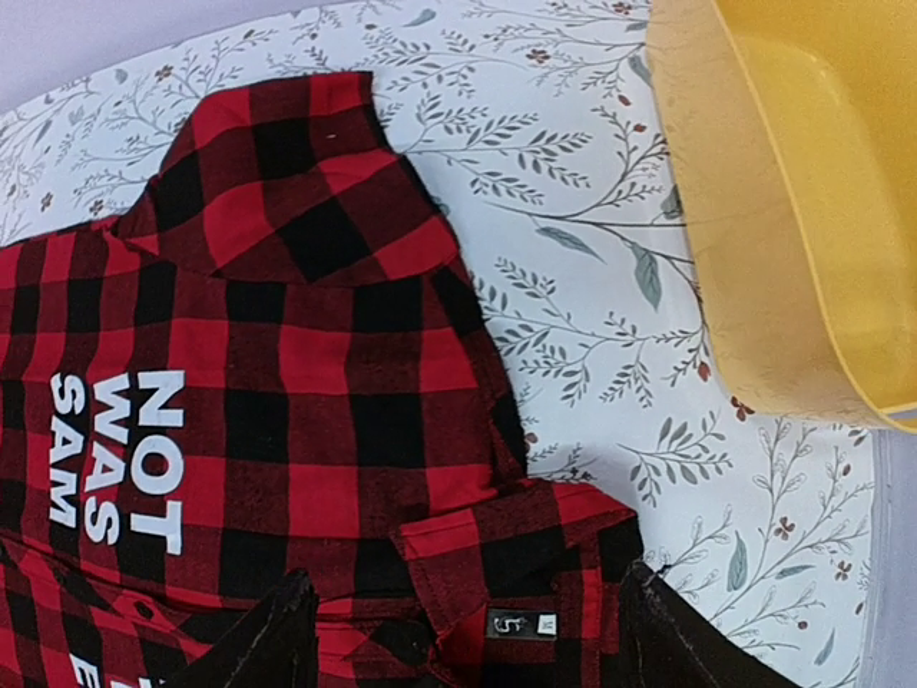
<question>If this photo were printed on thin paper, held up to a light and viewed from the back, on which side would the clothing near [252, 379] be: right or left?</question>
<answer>right</answer>
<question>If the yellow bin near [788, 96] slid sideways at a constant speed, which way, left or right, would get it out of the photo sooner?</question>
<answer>right</answer>
